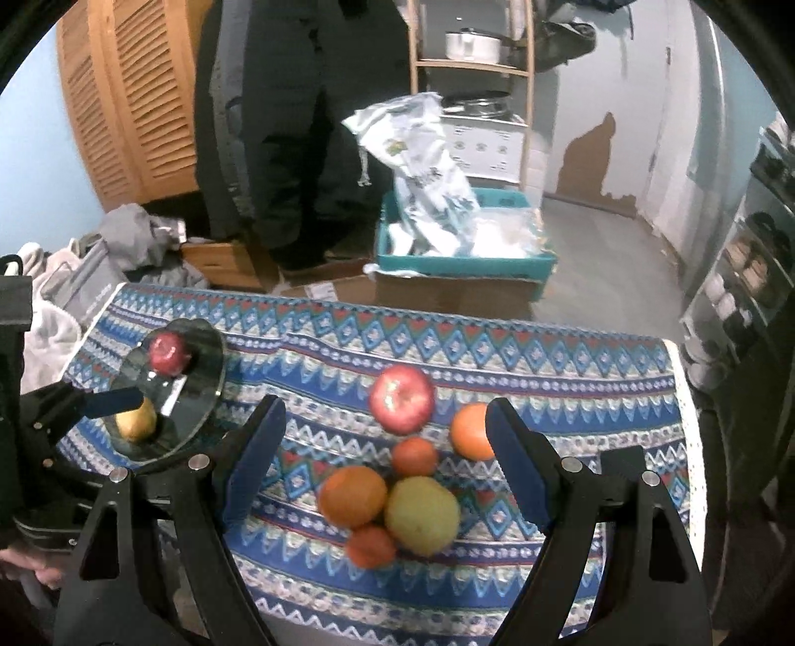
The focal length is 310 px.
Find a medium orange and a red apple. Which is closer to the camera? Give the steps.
Medium orange: pixel (371, 548), depth ~ 21.1 cm
Red apple: pixel (401, 395), depth ~ 29.7 cm
Depths: 21.1 < 29.7
Closer: medium orange
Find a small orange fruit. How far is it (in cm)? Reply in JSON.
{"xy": [352, 496], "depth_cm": 23.1}
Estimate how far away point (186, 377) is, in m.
0.395
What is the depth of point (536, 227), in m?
0.484
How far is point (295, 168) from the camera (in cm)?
57.1
